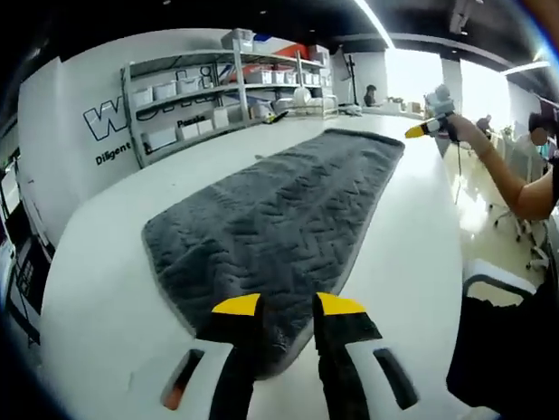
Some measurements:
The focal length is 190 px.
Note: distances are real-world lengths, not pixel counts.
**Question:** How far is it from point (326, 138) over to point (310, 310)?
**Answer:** Approx. 57.4 cm

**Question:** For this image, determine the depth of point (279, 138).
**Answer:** Approx. 72.5 cm

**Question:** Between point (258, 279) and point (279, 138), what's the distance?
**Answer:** Approx. 65.7 cm

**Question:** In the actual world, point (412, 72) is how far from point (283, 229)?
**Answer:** Approx. 660.1 cm

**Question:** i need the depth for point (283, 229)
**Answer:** Approx. 22.3 cm

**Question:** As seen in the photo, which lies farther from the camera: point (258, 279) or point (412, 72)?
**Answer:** Point (412, 72)

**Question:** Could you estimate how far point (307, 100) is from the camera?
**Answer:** Approx. 122.3 cm

